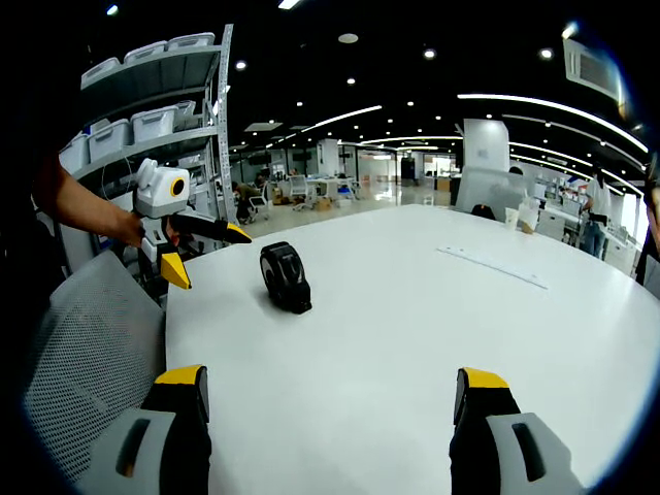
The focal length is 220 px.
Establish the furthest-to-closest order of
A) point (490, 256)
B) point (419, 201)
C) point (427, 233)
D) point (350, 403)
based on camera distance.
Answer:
point (419, 201)
point (427, 233)
point (490, 256)
point (350, 403)

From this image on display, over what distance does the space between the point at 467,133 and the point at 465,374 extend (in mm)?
6078

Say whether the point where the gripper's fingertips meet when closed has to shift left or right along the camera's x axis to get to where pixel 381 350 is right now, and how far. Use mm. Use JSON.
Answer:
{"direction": "right", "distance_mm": 49}

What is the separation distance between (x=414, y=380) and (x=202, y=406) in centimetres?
18.5

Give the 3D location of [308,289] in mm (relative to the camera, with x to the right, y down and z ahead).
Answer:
(-34, 37, 306)

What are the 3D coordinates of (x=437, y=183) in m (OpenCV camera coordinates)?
(2.767, -2.119, 5.007)

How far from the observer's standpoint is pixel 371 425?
5.59 inches

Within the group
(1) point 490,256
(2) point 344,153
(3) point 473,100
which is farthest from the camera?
(2) point 344,153

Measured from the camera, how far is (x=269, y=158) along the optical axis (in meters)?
5.090

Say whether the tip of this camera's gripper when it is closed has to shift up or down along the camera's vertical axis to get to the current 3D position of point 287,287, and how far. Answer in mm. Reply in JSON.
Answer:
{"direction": "up", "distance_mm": 29}

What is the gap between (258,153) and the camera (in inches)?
196.09

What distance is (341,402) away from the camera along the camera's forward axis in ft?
0.544

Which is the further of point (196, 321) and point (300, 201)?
point (300, 201)

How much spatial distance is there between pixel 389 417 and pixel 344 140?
19.914 ft

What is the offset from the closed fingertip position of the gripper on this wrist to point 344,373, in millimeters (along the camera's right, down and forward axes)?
(8, 48, 72)

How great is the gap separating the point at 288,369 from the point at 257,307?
0.434 feet

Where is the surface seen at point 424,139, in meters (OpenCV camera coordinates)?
(2.463, -3.326, 4.819)

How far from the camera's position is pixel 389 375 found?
0.190 m

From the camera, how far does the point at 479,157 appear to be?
3.996 m

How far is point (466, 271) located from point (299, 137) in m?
5.873

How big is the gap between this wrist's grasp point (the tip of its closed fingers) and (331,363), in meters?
0.095

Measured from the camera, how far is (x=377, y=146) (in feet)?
16.677

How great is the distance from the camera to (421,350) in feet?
0.709

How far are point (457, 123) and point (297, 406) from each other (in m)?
6.337

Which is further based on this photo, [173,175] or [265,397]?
[173,175]

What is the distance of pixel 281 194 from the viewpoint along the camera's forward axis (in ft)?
15.780

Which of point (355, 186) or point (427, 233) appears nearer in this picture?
point (427, 233)
